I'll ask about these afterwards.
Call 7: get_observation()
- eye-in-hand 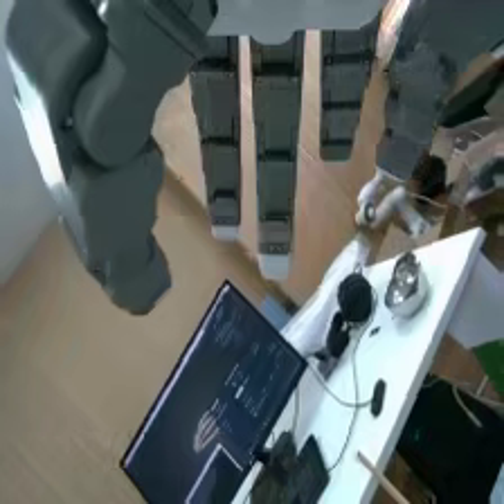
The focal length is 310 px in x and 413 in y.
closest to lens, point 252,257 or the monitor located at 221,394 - The monitor located at 221,394
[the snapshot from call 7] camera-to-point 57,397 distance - 2.42m
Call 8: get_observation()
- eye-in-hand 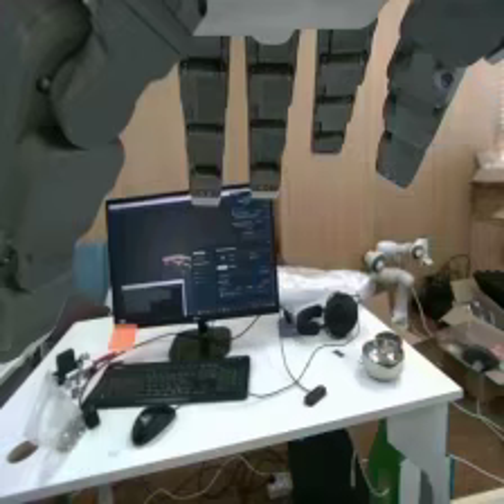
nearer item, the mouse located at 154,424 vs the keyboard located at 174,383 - The mouse
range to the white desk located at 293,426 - 0.70m
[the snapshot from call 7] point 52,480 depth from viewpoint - 2.33m
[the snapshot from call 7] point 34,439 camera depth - 2.36m
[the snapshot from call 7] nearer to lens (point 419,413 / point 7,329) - Point 419,413
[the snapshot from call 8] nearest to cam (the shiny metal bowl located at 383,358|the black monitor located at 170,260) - The shiny metal bowl
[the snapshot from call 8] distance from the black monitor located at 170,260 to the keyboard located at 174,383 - 0.30m
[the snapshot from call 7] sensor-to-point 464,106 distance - 2.06m
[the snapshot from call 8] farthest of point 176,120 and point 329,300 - Point 176,120
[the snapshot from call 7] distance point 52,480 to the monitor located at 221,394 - 2.24m
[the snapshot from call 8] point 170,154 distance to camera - 2.55m
